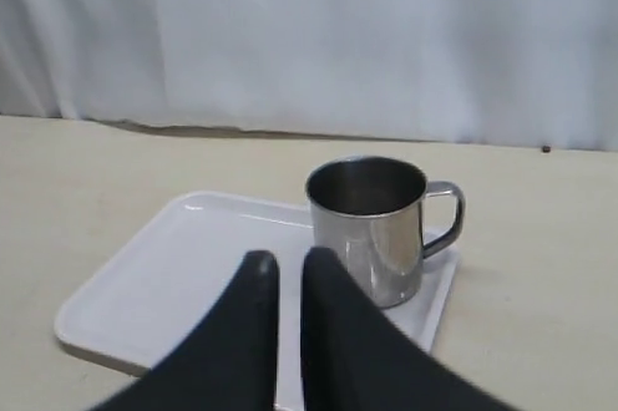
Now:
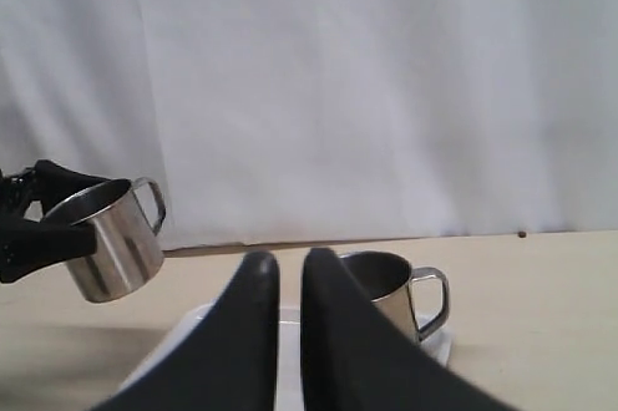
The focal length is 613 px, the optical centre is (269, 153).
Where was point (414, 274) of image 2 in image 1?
[428, 189]
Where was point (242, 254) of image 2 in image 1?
[238, 140]
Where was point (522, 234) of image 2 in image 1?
[546, 149]
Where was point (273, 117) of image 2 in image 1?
out of view
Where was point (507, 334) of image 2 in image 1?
[520, 259]
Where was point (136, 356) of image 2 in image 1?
[116, 240]
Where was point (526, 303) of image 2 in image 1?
[543, 227]
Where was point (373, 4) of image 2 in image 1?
out of view
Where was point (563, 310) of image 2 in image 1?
[584, 239]
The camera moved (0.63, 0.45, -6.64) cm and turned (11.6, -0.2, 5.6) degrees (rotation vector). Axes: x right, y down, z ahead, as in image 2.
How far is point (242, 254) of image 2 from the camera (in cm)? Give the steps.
Same point in image 1: (238, 140)
Lens distortion: small
With the camera's turn undone = (238, 140) rotated by (-11.6, 0.2, -5.6) degrees = (245, 268)
Shift in y = 268 - 254 = 14 px
Pixels from centre = 268 - 153 = 115 px
Depth = (focal length × move down - pixels from centre × move ahead) / shift = (613 × 0.45 - 115 × (-6.64)) / 14 = (275.85 - (-763.6)) / 14 = 1039.45 / 14 = 74.2 cm
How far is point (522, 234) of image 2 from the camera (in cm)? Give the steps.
Same point in image 1: (546, 149)
Lens distortion: small
With the camera's turn undone = (546, 149) rotated by (-11.6, 0.2, -5.6) degrees = (557, 247)
Shift in x = 557 - 522 = 35 px
Pixels from centre = 557 - 269 = 288 px
Depth = (focal length × move right - pixels from centre × move ahead) / shift = (613 × 0.63 - 288 × (-6.64)) / 35 = (386.19 - (-1912.32)) / 35 = 2298.51 / 35 = 65.7 cm
